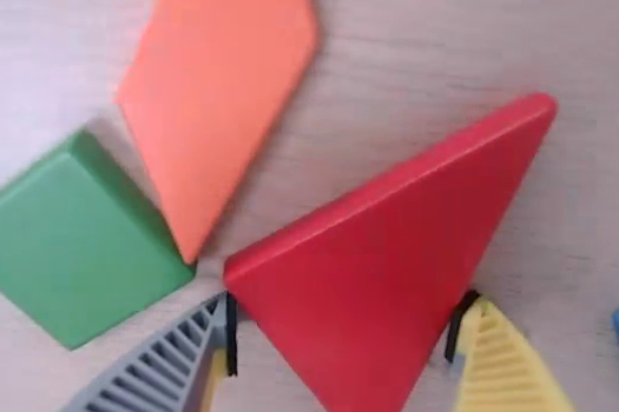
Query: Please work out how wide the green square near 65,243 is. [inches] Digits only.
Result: 1.4
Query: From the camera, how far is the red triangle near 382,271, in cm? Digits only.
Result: 11.0
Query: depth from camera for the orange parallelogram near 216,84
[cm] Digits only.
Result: 9.3
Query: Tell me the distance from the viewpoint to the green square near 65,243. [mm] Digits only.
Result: 103
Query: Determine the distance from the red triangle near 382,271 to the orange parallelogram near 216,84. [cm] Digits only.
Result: 5.0
